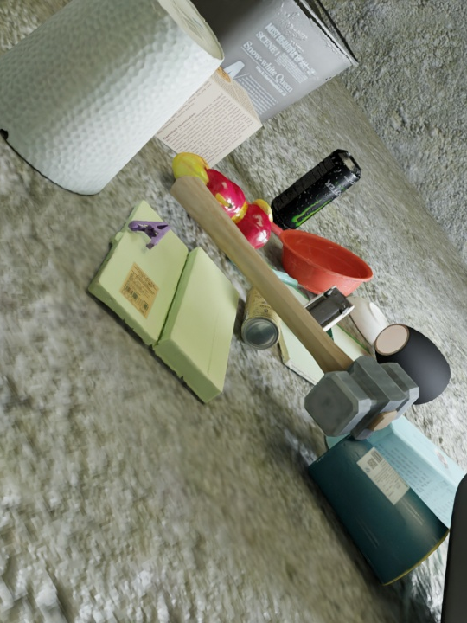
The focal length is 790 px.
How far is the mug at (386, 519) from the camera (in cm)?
70.9
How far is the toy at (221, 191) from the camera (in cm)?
87.1
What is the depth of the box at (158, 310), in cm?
68.6
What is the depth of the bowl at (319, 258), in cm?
101.7
